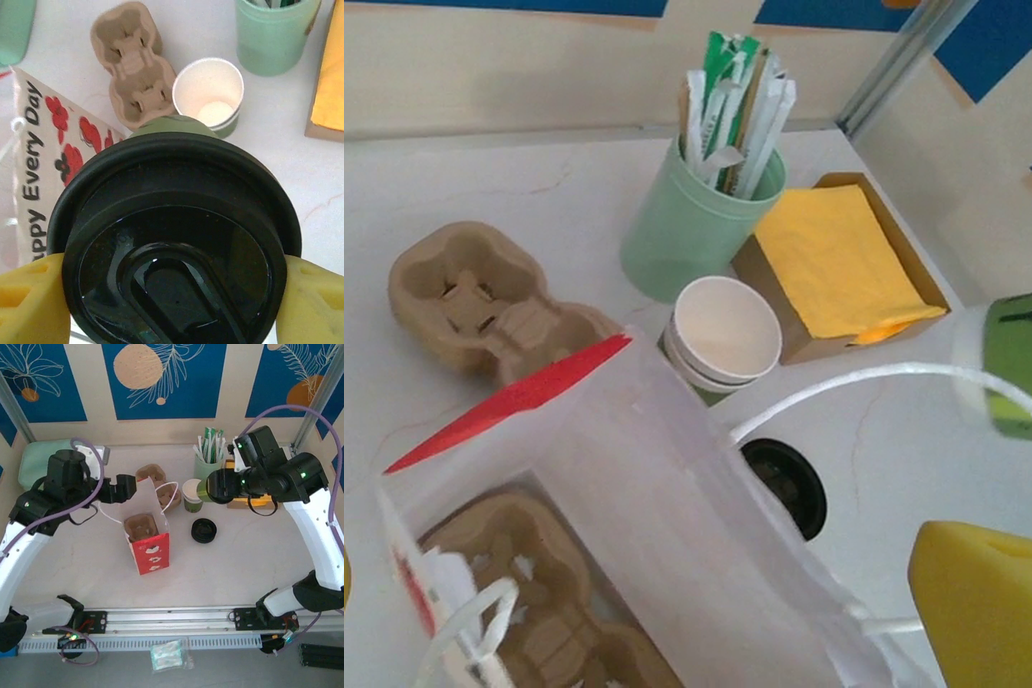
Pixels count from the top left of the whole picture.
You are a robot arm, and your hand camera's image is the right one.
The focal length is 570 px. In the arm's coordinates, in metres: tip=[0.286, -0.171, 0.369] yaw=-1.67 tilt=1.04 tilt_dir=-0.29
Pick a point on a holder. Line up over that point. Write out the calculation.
Holder: at (697, 237)
Going straight down, the gripper lands at: (470, 658)
Offset right in the image ≈ 0.143 m
Offset up in the image ≈ 0.321 m
Image right, in the arm's axes = (cos(yaw), sin(yaw)) = (cos(-1.67), sin(-1.67)) = (-0.099, -0.995)
Image up, in the arm's axes = (-sin(yaw), cos(yaw)) = (0.995, -0.099)
Move = offset right · image right + offset up · image up = 0.143 · (-0.099, -0.995) + 0.321 · (0.995, -0.099) = (0.305, -0.174) m
New position = tip + move = (0.286, -0.171) + (0.305, -0.174) = (0.591, -0.345) m
Distance to move = √(0.305² + (-0.174)²) = 0.351 m
Lined up before the move (within 0.02 m)? 0.351 ≥ 0.02, so no
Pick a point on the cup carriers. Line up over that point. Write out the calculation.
Cup carriers: at (467, 294)
Going straight down, the gripper lands at: (470, 658)
Offset right in the image ≈ -0.042 m
Offset up in the image ≈ 0.266 m
Image right, in the arm's axes = (cos(yaw), sin(yaw)) = (cos(-1.67), sin(-1.67)) = (-0.099, -0.995)
Image up, in the arm's axes = (-sin(yaw), cos(yaw)) = (0.995, -0.099)
Move = offset right · image right + offset up · image up = -0.042 · (-0.099, -0.995) + 0.266 · (0.995, -0.099) = (0.269, 0.015) m
New position = tip + move = (0.286, -0.171) + (0.269, 0.015) = (0.555, -0.156) m
Distance to move = √(0.269² + 0.015²) = 0.269 m
Lined up before the move (within 0.02 m)? 0.269 ≥ 0.02, so no
